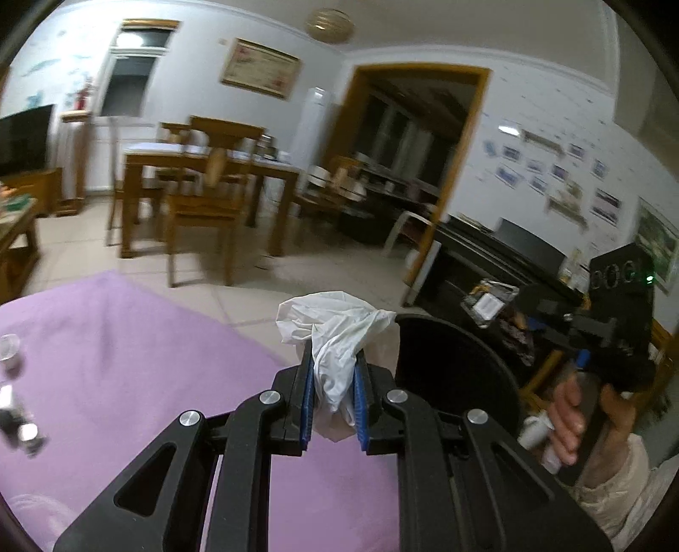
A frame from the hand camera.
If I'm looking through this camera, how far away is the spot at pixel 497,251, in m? 1.64 m
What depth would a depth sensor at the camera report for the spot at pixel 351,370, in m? 0.10 m
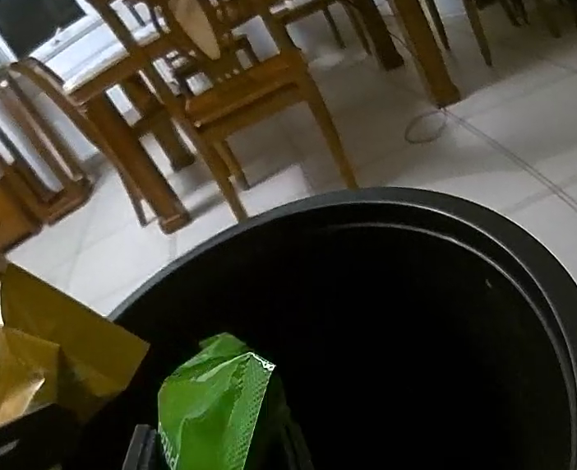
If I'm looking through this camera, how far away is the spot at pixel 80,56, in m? 3.42 m
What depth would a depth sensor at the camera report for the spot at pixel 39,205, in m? 3.31 m
